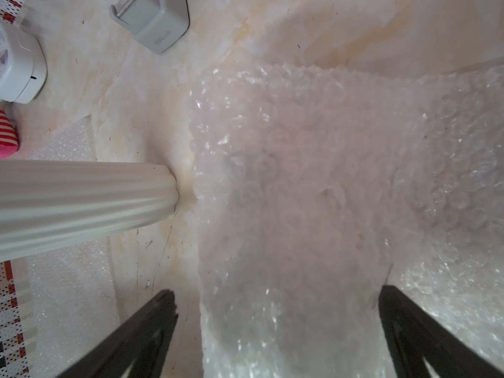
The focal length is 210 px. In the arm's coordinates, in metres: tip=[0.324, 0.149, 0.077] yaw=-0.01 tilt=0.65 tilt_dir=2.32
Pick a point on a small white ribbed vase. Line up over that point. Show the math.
Small white ribbed vase: pixel (43, 206)
Going straight down, the gripper lands at: (318, 259)
Error right in the picture ≈ -0.142 m
Error up in the picture ≈ 0.038 m
Picture right, in the arm's axes = (cos(yaw), sin(yaw)) = (cos(-0.01), sin(-0.01)) = (1.000, -0.010)
Picture up, in the arm's axes = (-sin(yaw), cos(yaw)) = (0.010, 1.000)
Move = error right · picture right + error up · picture up = -0.142 · (1.000, -0.010) + 0.038 · (0.010, 1.000) = (-0.142, 0.039) m
Goal = tip + move = (0.324, 0.149) + (-0.142, 0.039) = (0.182, 0.188) m
Distance to move = √((-0.142)² + 0.039²) = 0.147 m
Lined up before moving (within 0.02 m)? 0.147 ≥ 0.02, so no
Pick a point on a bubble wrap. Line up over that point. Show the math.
Bubble wrap: pixel (442, 188)
Going straight down, the gripper lands at: (318, 259)
Error right in the picture ≈ 0.071 m
Error up in the picture ≈ 0.051 m
Picture right, in the arm's axes = (cos(yaw), sin(yaw)) = (cos(-0.01), sin(-0.01)) = (1.000, -0.010)
Picture up, in the arm's axes = (-sin(yaw), cos(yaw)) = (0.010, 1.000)
Move = error right · picture right + error up · picture up = 0.071 · (1.000, -0.010) + 0.051 · (0.010, 1.000) = (0.072, 0.050) m
Goal = tip + move = (0.324, 0.149) + (0.072, 0.050) = (0.396, 0.199) m
Distance to move = √(0.072² + 0.050²) = 0.088 m
Lined up before moving (within 0.02 m)? 0.088 ≥ 0.02, so no
